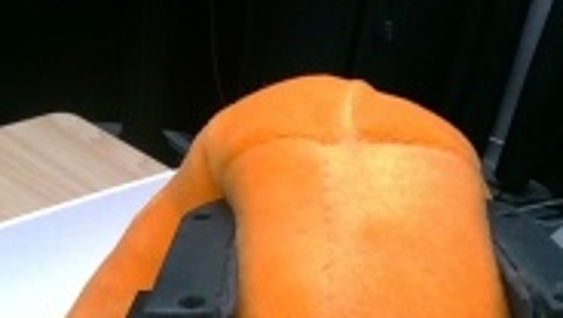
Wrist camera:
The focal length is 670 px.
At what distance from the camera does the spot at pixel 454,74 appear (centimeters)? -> 218.7 cm.
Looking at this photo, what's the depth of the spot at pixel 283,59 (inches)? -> 68.0 in.
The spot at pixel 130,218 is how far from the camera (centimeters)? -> 38.7 cm.
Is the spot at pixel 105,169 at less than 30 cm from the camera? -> No.
